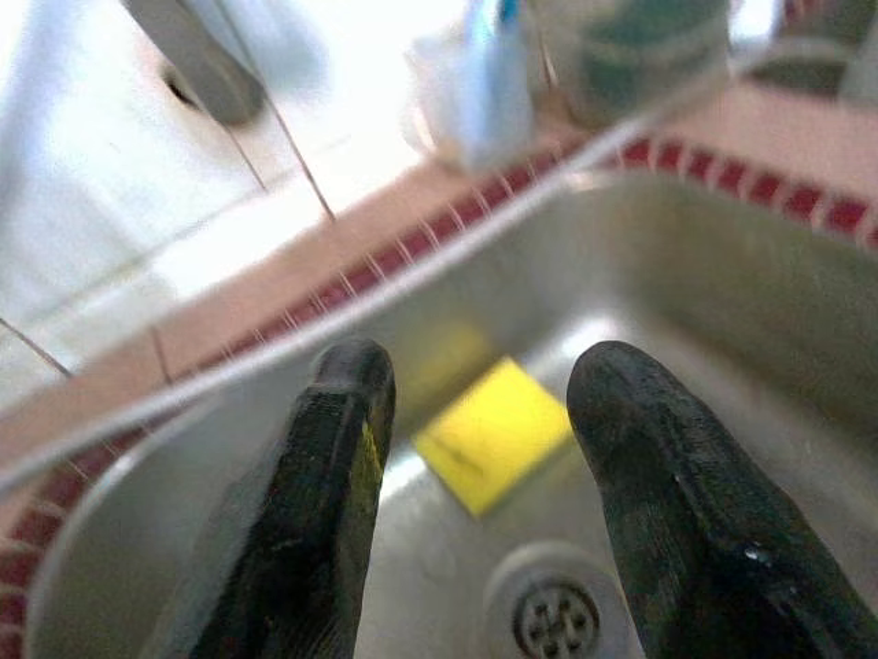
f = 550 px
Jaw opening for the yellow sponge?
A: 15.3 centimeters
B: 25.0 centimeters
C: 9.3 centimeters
C: 9.3 centimeters
